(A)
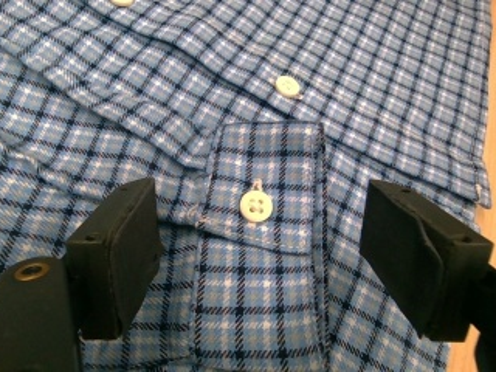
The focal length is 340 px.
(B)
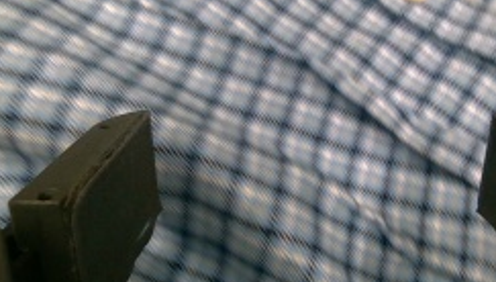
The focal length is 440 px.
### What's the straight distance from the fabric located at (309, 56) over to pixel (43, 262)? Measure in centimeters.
about 9.2 cm

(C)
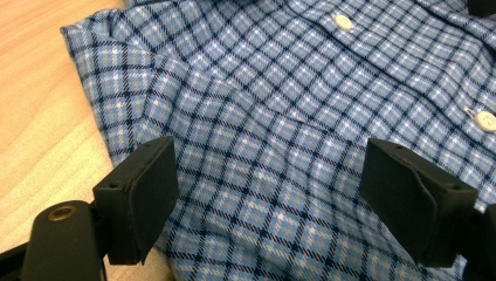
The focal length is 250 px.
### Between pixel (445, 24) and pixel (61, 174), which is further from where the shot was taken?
pixel (445, 24)

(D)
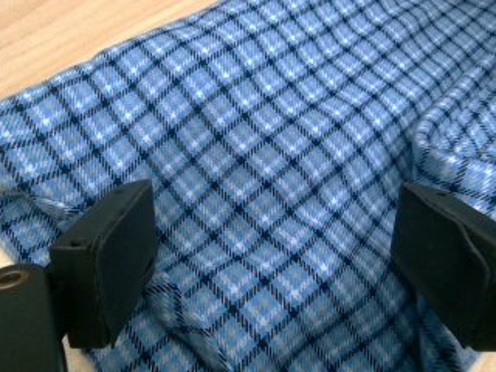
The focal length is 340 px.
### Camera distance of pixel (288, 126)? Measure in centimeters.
about 12.1 cm

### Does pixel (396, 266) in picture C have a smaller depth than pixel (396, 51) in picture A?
yes

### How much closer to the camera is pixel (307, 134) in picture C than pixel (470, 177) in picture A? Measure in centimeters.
2.5 cm

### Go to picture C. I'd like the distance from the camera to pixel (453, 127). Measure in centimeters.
about 12.0 cm

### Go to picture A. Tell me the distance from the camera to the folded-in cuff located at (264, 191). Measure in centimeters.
about 10.8 cm

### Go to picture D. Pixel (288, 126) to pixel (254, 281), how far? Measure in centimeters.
about 5.6 cm

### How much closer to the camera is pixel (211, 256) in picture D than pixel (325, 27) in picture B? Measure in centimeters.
4.0 cm

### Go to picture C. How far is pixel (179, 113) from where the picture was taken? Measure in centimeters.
about 10.0 cm

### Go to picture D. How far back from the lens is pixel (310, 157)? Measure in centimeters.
about 11.7 cm

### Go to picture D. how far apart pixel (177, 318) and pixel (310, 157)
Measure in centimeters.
about 6.7 cm

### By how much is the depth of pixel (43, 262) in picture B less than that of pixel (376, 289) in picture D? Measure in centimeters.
4.1 cm

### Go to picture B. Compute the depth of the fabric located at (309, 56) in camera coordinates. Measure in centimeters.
about 13.1 cm

